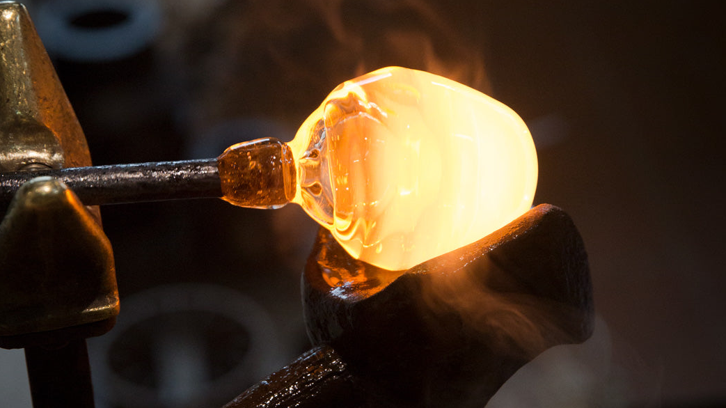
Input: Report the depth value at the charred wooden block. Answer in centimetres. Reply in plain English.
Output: It's roughly 52.8 centimeters from the lens.
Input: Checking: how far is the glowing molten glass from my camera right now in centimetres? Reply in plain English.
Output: Estimated at 55.5 centimeters.
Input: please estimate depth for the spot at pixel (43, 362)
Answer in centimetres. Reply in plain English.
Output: The depth is 55.8 centimeters.
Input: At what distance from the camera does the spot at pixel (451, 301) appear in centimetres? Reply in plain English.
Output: Roughly 52.2 centimeters from the viewpoint.
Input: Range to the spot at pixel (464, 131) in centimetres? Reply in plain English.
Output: 55.2 centimeters, roughly.
